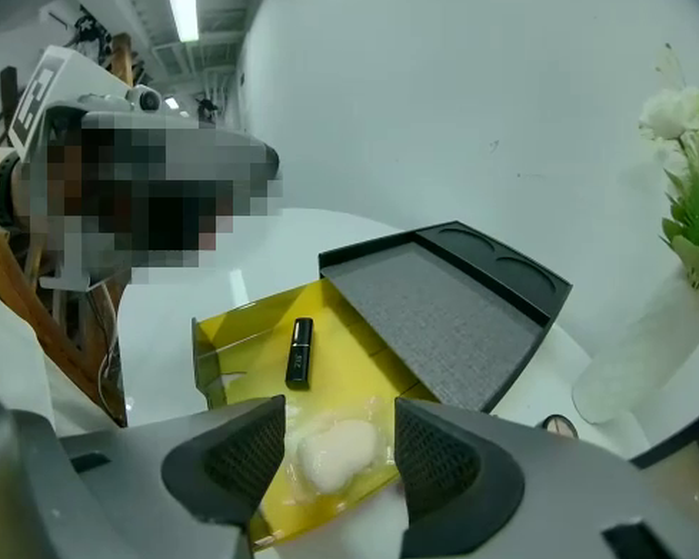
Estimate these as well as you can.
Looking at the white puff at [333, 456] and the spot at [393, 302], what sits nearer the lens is the white puff at [333, 456].
